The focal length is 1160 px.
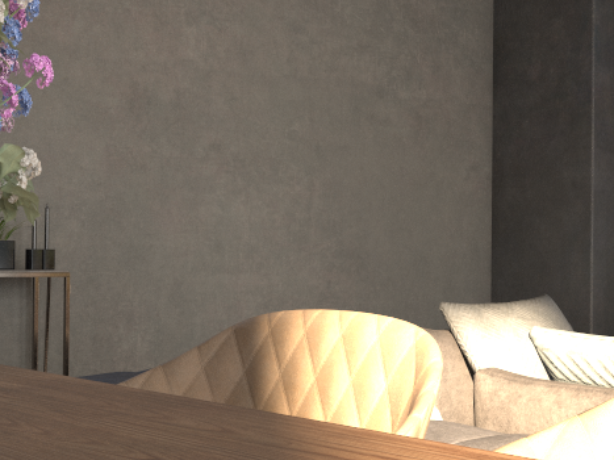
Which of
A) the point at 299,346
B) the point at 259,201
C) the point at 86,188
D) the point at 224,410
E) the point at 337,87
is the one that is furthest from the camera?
the point at 337,87

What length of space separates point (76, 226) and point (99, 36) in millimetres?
951

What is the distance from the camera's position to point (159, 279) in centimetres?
590

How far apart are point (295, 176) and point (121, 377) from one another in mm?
3636

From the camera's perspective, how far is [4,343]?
17.3 feet

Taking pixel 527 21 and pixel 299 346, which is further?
pixel 527 21

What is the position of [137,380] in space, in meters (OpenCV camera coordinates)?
(-0.24, 0.21, 1.64)

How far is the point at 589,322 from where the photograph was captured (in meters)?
7.20

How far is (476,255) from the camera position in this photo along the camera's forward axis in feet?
25.0

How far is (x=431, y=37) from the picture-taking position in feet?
24.1

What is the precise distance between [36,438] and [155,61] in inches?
203

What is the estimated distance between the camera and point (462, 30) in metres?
7.55

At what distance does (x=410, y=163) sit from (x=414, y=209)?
28cm

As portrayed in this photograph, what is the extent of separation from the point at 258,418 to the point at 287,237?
5503 mm

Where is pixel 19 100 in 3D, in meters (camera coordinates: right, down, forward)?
(-0.23, -0.10, 0.90)

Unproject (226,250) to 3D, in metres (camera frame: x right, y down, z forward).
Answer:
(-0.43, 0.11, 6.21)

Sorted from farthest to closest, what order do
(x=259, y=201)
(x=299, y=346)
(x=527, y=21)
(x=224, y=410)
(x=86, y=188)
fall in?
(x=527, y=21) → (x=259, y=201) → (x=86, y=188) → (x=299, y=346) → (x=224, y=410)

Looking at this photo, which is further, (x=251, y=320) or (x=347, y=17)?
(x=347, y=17)

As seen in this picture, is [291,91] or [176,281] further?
[291,91]

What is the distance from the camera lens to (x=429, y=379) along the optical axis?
4.58ft

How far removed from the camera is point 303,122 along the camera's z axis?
21.6 feet

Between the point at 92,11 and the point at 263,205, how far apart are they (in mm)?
1456

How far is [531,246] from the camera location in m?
7.51
